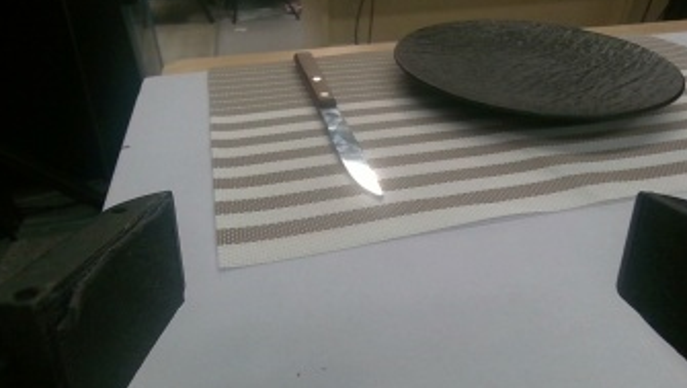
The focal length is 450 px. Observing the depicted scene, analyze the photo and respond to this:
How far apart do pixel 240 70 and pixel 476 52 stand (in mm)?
203

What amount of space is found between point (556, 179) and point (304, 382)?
17.7 centimetres

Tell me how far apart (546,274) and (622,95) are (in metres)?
0.192

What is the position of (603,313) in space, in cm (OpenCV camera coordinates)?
(10.2, 4.7, 17.0)

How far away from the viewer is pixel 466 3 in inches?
61.89

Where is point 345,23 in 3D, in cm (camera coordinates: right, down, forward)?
(0.7, -56.8, 149.2)

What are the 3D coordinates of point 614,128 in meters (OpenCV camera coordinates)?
(0.182, -0.044, 0.295)

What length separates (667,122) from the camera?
11.87 inches

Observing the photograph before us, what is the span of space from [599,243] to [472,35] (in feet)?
0.861

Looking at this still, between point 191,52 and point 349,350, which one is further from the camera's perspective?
point 191,52

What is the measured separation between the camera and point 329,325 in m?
0.168

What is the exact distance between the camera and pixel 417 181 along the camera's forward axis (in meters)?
0.243

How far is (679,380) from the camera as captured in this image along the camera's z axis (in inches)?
5.78

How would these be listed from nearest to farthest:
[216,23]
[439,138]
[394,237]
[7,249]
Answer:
[394,237], [439,138], [7,249], [216,23]

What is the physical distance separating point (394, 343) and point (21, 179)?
4.714ft

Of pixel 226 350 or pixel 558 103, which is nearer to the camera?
pixel 226 350

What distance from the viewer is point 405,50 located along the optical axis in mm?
361

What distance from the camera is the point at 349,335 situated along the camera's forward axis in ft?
0.537

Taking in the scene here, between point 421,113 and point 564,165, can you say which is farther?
point 421,113

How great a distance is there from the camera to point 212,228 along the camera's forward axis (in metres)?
0.214

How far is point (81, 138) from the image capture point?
48.64 inches

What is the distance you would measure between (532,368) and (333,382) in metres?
0.069

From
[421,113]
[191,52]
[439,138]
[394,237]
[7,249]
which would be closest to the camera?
[394,237]
